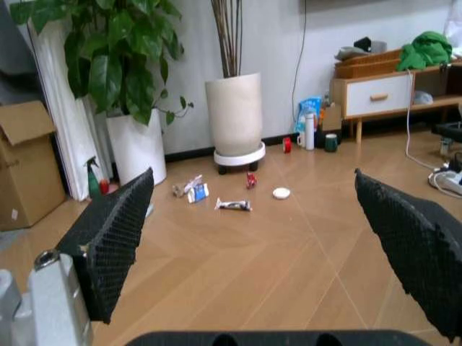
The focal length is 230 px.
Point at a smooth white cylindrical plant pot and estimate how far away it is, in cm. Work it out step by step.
Position in the image: (233, 97)
Opposite edges: (209, 119), (261, 113)
Size in pixels = sqrt((261 - 209)^2 + (119 - 113)^2) = 52 px
Real size ≈ 36.5 cm
Distance from the camera = focal length * real size / size in pixels = 230 * 36.5 / 52 = 161.4 cm
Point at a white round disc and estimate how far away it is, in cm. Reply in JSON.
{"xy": [281, 192], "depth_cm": 128.6}
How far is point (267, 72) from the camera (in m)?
1.995
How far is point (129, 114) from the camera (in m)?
1.533
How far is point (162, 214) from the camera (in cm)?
132.2
